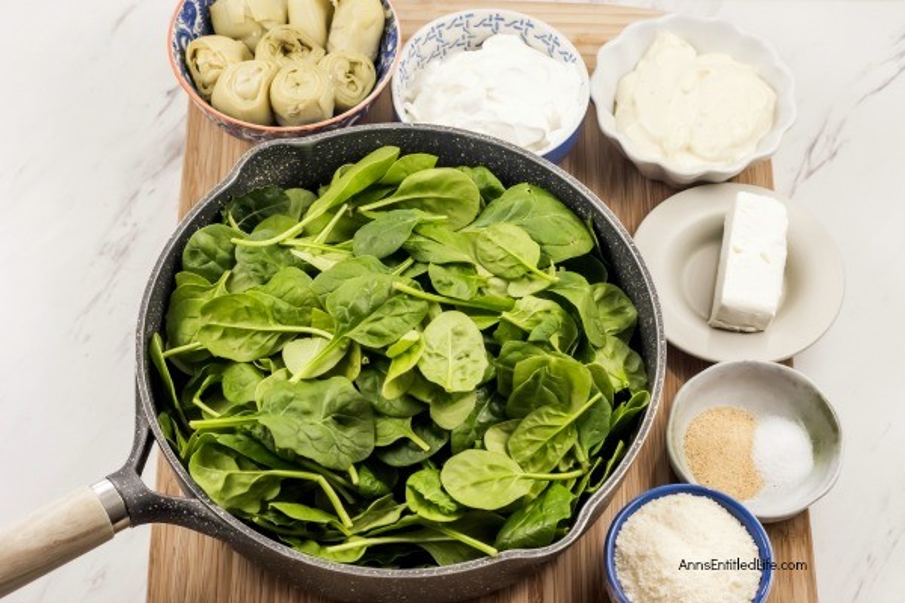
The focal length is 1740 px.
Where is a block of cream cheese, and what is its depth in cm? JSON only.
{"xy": [750, 264], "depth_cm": 99.2}
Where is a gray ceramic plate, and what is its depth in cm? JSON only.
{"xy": [696, 276], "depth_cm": 103.3}
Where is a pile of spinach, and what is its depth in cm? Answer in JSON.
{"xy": [398, 364], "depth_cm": 85.0}
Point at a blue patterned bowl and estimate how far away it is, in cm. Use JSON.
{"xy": [472, 39], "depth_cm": 106.9}
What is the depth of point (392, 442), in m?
0.860
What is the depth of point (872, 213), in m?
1.150
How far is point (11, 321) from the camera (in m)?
1.135
